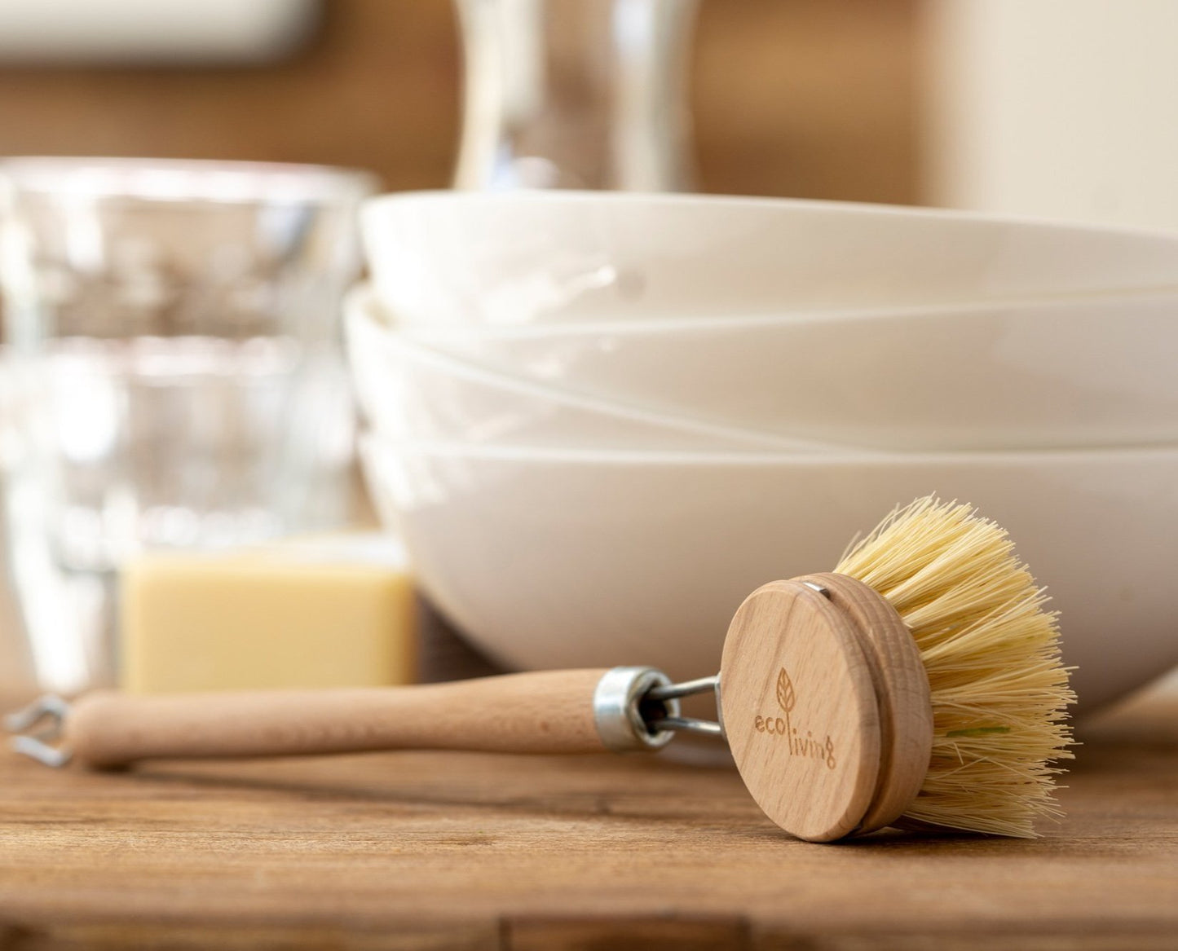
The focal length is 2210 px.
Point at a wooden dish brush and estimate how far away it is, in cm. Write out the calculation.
Position in the image: (791, 696)
Opposite edges: (16, 737), (1064, 671)
Span in pixels = √((1064 - 16)² + (737 - 671)²) = 1050 px
Physical span ≈ 19.1 cm
Distance = focal length × physical span / span in pixels = 2210 × 19.1 / 1050 = 40.2 cm
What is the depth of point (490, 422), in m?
0.47
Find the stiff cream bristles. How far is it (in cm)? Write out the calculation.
Position in the image: (974, 664)
Opposite edges: (929, 497), (1021, 836)
Span in pixels = √((1021 - 929)² + (836 - 497)²) = 351 px
Physical span ≈ 6.4 cm
Distance = focal length × physical span / span in pixels = 2210 × 6.4 / 351 = 40.3 cm
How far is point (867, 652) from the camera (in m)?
0.39
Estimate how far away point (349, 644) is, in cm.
53.5
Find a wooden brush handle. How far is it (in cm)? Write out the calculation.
Position in the image: (343, 722)
Opposite edges: (65, 731), (593, 707)
Span in pixels = √((593 - 65)² + (731 - 707)²) = 529 px
Physical span ≈ 10.9 cm
Distance = focal length × physical span / span in pixels = 2210 × 10.9 / 529 = 45.5 cm
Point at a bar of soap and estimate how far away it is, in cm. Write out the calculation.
Position in the image: (270, 618)
Opposite edges: (121, 627), (413, 606)
Span in pixels = √((413 - 121)² + (627 - 606)²) = 293 px
Physical span ≈ 7.1 cm
Distance = focal length × physical span / span in pixels = 2210 × 7.1 / 293 = 53.6 cm
